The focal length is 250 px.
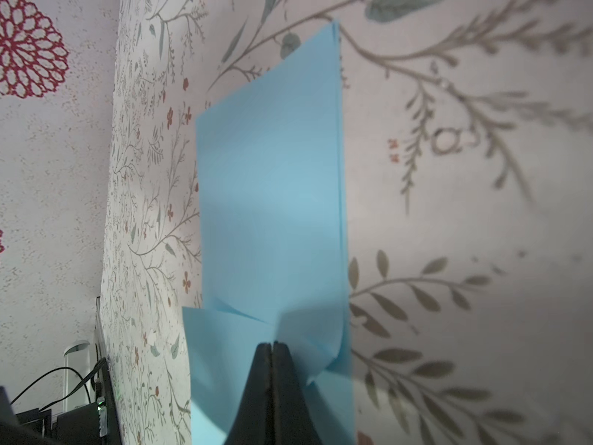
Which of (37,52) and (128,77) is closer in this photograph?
(128,77)

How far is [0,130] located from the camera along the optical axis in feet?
1.367

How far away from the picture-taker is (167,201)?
20.7 cm

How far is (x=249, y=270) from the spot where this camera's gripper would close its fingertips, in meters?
0.037

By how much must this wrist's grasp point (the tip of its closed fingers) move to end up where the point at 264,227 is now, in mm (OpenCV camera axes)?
(-5, -46, 14)

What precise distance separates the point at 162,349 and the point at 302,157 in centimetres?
20.7

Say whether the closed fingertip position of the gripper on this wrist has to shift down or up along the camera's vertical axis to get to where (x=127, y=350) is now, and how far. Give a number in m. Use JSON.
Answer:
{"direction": "down", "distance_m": 0.108}

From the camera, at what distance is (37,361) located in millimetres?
530

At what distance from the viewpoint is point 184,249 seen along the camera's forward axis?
0.177 m

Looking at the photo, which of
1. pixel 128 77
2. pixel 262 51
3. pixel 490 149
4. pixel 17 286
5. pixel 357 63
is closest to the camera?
pixel 490 149

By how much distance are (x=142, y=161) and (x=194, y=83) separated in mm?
155

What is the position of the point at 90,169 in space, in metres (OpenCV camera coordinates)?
(-0.470, -0.113, 0.520)

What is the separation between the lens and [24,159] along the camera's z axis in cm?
44.6

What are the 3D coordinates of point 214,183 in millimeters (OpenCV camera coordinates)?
(-50, -22, 144)

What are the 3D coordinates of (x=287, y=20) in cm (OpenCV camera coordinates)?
(-0.4, -7.8, 10.1)

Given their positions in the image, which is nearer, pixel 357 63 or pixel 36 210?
pixel 357 63

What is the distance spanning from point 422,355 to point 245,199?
88 millimetres

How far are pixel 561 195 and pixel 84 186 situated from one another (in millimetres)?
713

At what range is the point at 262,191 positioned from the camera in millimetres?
110

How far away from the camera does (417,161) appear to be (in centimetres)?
6.6

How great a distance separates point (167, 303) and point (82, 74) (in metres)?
0.570

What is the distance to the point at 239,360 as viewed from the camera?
0.400ft

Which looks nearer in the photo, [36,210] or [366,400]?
[366,400]

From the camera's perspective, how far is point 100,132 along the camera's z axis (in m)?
0.519

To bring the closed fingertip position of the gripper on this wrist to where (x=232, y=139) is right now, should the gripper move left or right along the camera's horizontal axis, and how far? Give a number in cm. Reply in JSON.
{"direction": "left", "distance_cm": 2.5}

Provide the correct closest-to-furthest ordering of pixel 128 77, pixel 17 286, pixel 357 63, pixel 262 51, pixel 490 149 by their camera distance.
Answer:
pixel 490 149 < pixel 357 63 < pixel 262 51 < pixel 128 77 < pixel 17 286

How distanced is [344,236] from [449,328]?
34 millimetres
